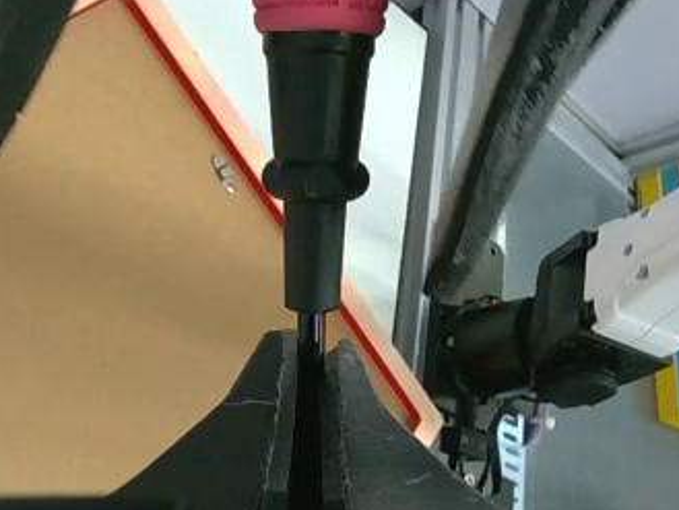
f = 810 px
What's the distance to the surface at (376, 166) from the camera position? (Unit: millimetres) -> 565 millimeters.
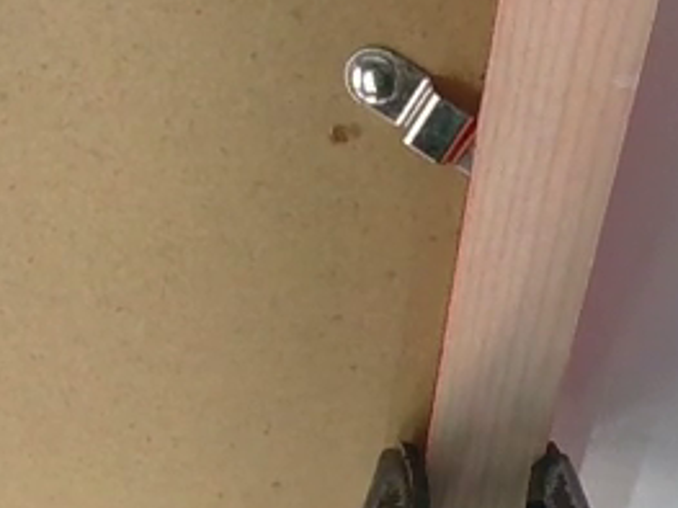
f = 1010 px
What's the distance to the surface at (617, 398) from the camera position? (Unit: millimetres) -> 135 millimeters.
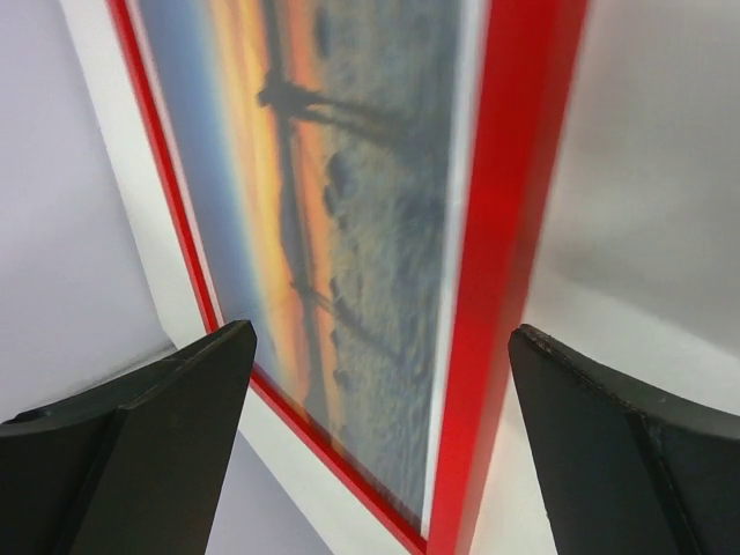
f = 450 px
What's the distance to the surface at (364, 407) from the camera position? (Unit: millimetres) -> 300 millimeters.
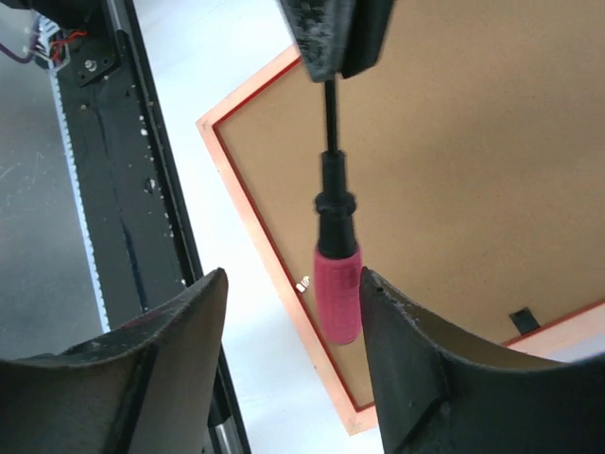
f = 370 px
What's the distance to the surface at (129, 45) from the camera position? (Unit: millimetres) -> 458 millimeters.
